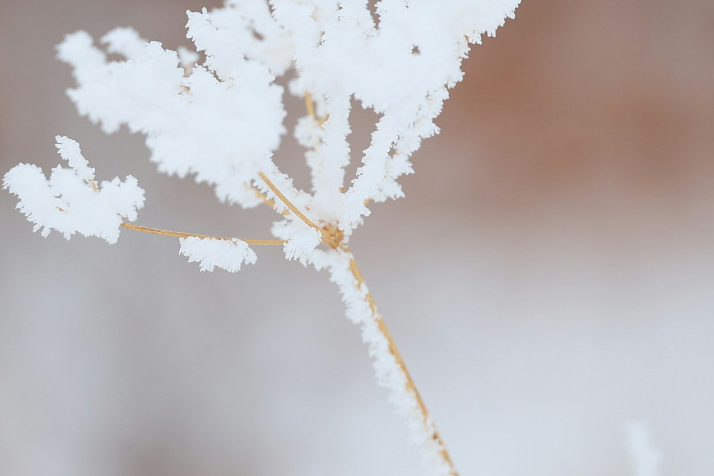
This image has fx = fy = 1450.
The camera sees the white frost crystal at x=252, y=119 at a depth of 137 mm.
